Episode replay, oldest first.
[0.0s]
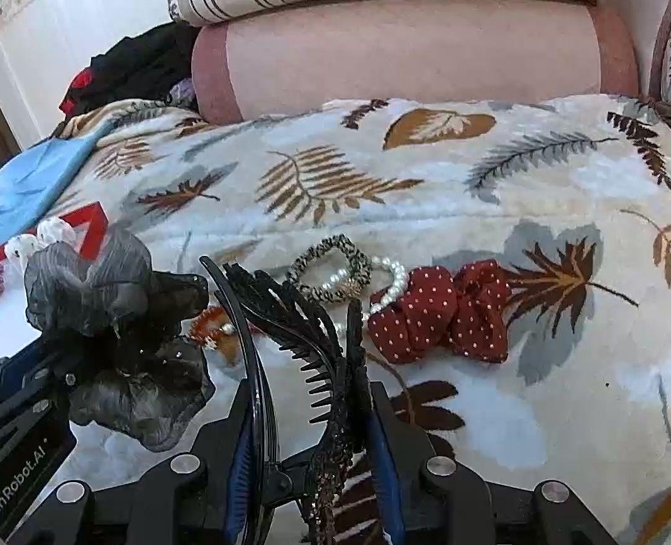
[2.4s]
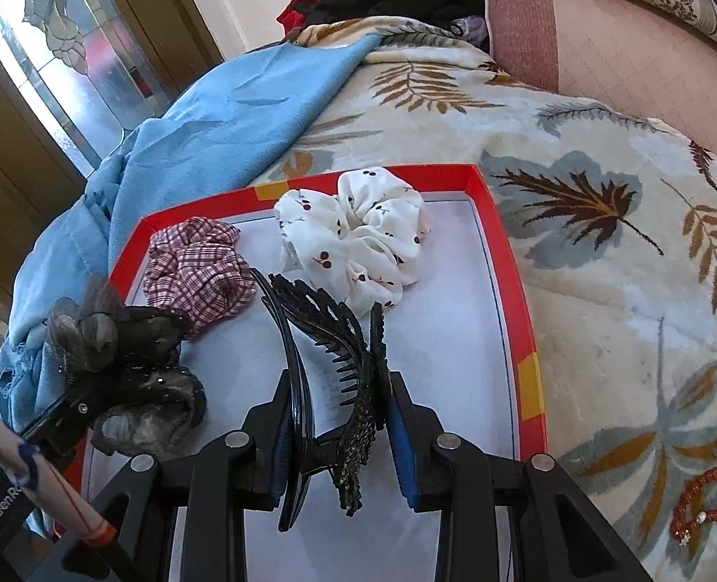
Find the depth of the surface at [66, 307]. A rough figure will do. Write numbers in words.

Ten centimetres

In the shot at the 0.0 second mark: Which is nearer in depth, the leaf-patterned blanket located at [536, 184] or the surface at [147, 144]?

The leaf-patterned blanket located at [536, 184]

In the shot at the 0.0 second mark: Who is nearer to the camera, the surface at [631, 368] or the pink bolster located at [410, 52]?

The surface at [631, 368]

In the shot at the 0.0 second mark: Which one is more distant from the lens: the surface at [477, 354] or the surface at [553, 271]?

The surface at [553, 271]

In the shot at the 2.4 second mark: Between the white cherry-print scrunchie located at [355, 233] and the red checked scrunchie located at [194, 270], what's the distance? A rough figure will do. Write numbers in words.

Nine centimetres

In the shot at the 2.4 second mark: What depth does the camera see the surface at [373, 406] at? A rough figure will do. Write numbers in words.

Eleven centimetres

